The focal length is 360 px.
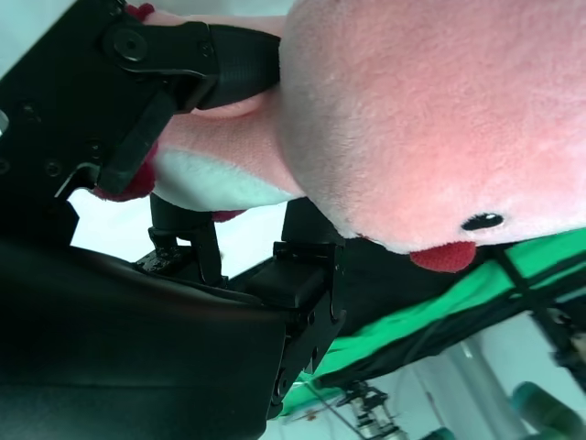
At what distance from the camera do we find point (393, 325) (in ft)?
2.673

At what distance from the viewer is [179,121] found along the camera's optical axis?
8.5 centimetres

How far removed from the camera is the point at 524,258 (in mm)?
654

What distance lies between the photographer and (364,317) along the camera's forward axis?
0.830m

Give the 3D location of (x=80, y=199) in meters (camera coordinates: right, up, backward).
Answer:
(-0.173, 0.019, -0.288)

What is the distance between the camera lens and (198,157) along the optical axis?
86mm

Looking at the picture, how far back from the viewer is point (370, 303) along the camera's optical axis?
0.827 m

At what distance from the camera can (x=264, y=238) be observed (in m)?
0.453

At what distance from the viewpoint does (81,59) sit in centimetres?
6.5

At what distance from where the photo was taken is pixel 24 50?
191 millimetres
